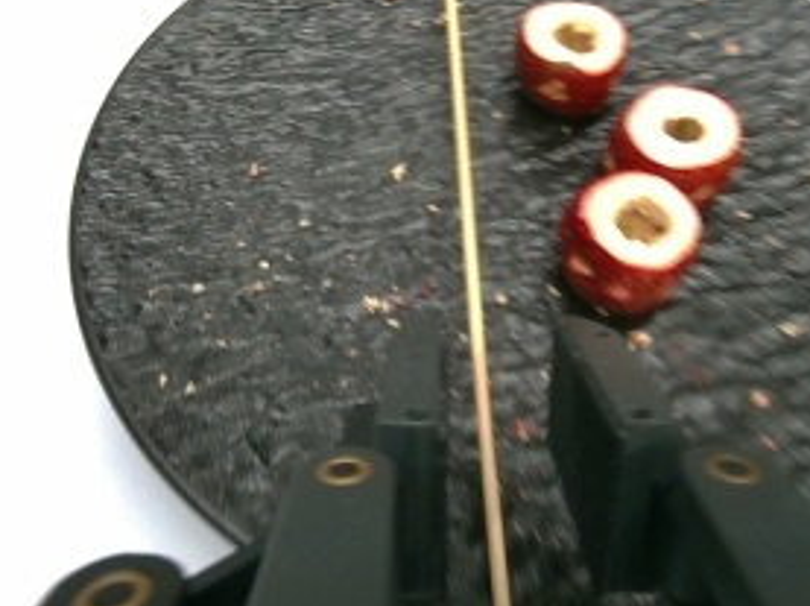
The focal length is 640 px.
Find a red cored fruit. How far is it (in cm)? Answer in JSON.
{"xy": [633, 226], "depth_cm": 14.0}
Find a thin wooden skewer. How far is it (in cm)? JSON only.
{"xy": [498, 575], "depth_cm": 10.9}
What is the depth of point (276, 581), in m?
0.056
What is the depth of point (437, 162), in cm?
16.4
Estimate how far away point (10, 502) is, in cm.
13.0
